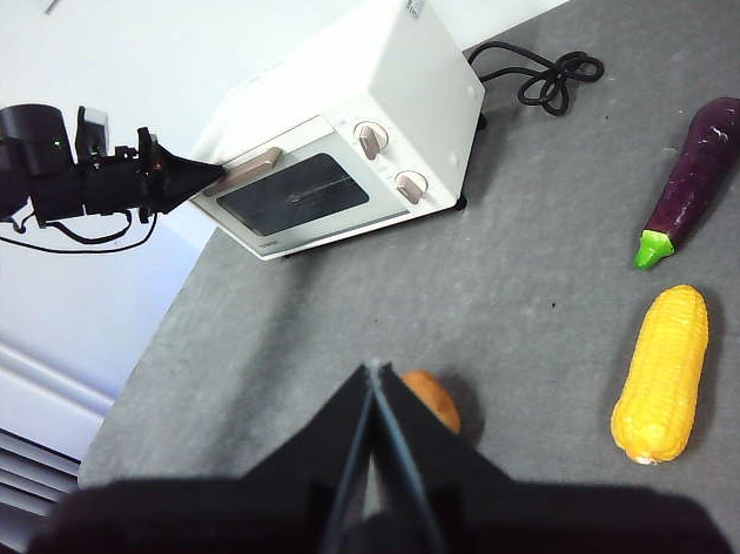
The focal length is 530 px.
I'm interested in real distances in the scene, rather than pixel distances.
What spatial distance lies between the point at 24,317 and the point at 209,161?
0.991 meters

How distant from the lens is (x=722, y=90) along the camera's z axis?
1.589 ft

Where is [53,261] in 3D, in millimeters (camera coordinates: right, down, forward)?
(-817, -41, 1387)

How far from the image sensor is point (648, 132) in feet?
1.685

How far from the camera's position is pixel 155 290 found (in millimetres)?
1566

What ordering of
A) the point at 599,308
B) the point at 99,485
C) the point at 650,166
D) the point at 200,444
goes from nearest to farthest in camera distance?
the point at 599,308 < the point at 650,166 < the point at 200,444 < the point at 99,485

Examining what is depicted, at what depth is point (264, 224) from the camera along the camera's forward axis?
737mm

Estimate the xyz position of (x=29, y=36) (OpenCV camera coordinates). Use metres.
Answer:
(-0.679, -0.481, 1.064)

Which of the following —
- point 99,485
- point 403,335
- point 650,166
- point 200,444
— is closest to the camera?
point 650,166

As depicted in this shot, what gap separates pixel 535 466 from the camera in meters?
0.400

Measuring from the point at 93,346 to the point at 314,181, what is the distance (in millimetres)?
1122

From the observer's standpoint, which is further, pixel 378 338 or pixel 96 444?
pixel 96 444

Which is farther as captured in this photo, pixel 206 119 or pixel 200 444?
pixel 206 119

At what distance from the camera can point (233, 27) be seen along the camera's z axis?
36.32 inches

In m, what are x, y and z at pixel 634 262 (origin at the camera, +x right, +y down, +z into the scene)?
(0.219, -0.012, 0.436)

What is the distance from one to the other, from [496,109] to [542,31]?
0.480ft

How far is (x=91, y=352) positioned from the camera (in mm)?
1455

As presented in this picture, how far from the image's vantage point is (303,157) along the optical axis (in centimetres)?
59.2

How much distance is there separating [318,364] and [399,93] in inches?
12.58

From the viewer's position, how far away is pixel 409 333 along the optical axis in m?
0.566

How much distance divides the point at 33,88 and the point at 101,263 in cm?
47.0

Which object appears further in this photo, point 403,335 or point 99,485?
point 99,485

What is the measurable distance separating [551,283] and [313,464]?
1.443 feet
